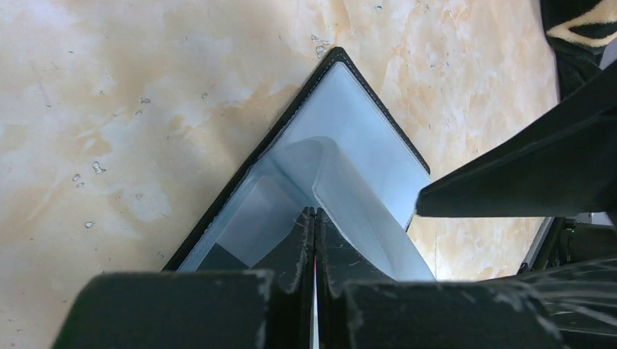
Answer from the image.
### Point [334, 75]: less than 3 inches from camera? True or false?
false

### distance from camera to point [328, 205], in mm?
I'd estimate 162 millimeters.

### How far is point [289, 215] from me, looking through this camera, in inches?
Roughly 6.0 inches from the viewpoint.

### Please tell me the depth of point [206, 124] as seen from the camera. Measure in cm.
Approximately 13.2 centimeters.

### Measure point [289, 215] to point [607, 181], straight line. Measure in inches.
Estimated: 4.9 inches.

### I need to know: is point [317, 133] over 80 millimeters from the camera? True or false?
true

